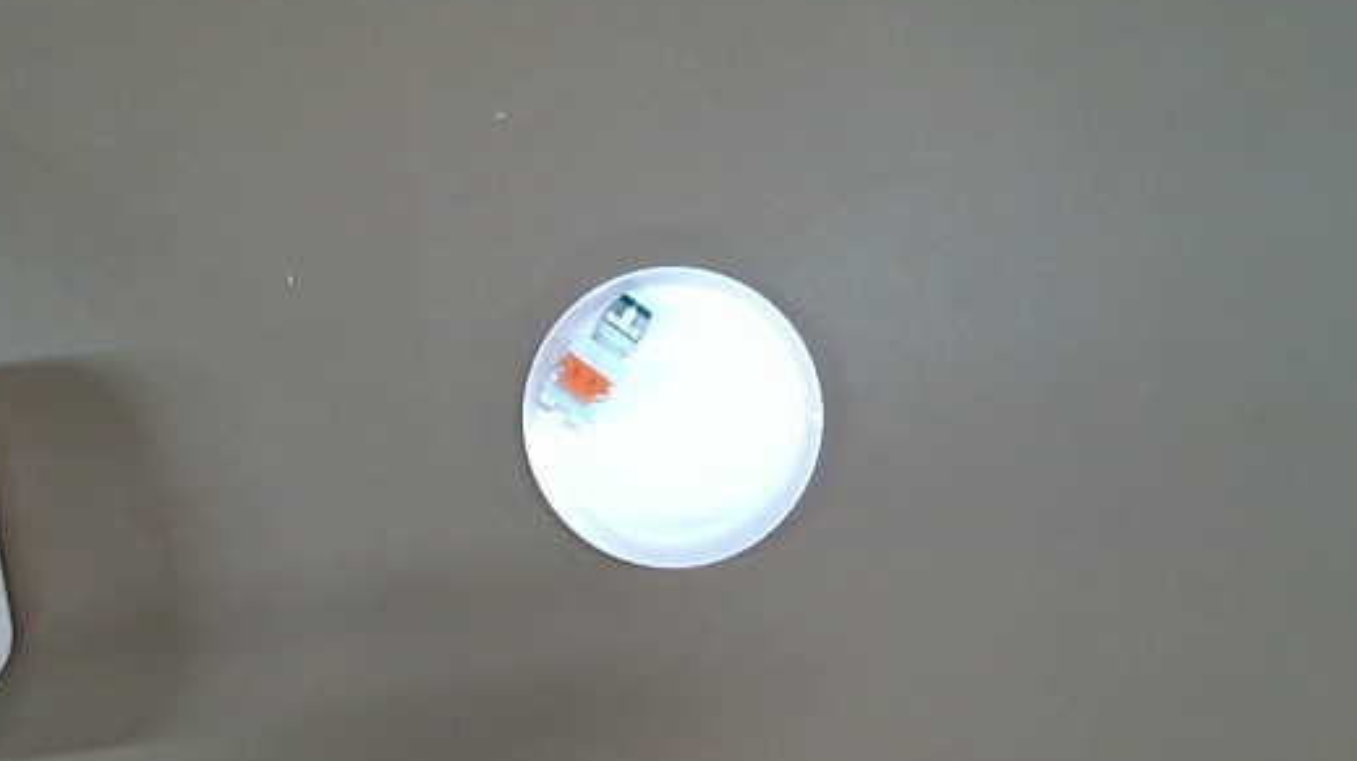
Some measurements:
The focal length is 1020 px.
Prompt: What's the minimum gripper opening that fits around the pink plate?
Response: 18.6 cm

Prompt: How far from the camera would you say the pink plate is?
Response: 63.7 cm

